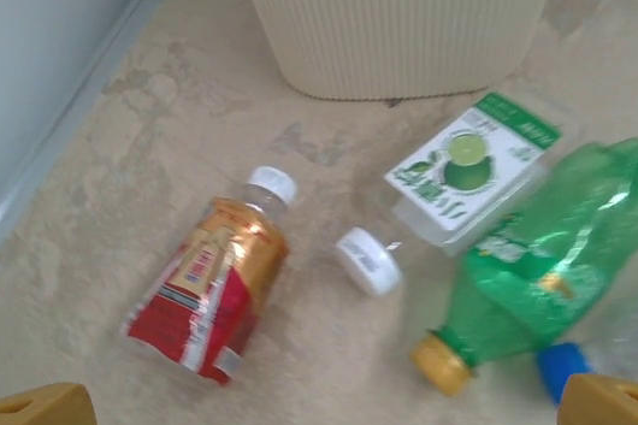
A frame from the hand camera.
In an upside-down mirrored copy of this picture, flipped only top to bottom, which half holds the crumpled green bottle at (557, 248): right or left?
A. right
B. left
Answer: A
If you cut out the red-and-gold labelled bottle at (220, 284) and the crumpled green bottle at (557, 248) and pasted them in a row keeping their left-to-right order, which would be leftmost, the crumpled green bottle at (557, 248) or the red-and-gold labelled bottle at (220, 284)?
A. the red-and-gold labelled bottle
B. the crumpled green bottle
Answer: A
